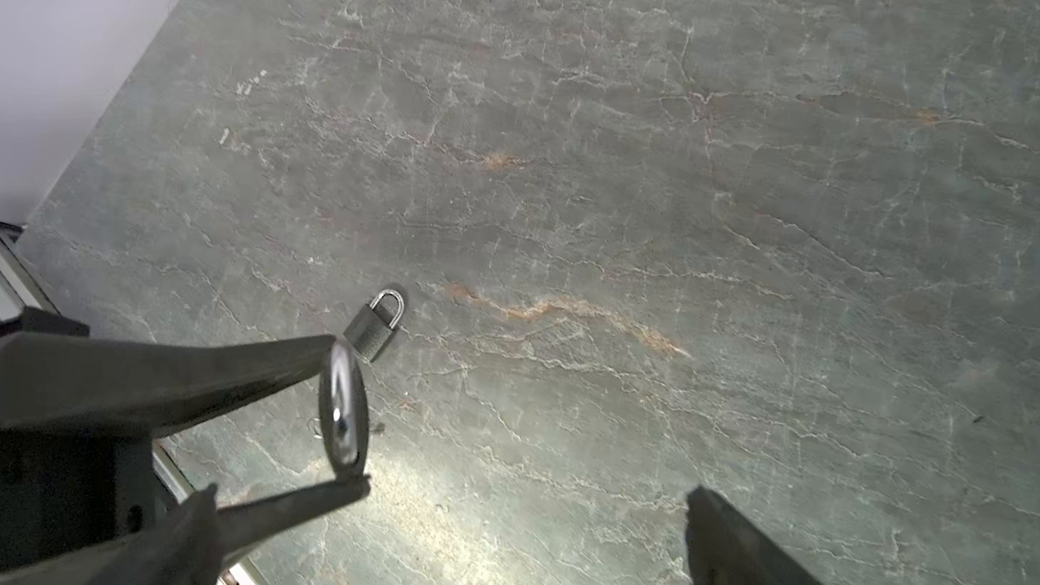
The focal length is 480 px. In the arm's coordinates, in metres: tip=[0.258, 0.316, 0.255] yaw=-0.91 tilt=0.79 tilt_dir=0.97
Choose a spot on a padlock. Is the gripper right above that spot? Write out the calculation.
Padlock: pixel (370, 331)
Going straight down, the gripper lands at: (553, 428)
Error right in the picture ≈ -0.130 m
Error up in the picture ≈ 0.064 m
Picture right, in the arm's axes = (cos(yaw), sin(yaw)) = (cos(-0.91), sin(-0.91)) = (0.614, -0.790)
Picture up, in the arm's axes = (-sin(yaw), cos(yaw)) = (0.790, 0.614)
Move = error right × picture right + error up × picture up = -0.130 × (0.614, -0.790) + 0.064 × (0.790, 0.614) = (-0.029, 0.142) m
Goal = tip + move = (0.258, 0.316) + (-0.029, 0.142) = (0.229, 0.458) m
Length of the move = √((-0.029)² + 0.142²) = 0.145 m
Lined up (within 0.02 m)? 0.145 ≥ 0.02, so no
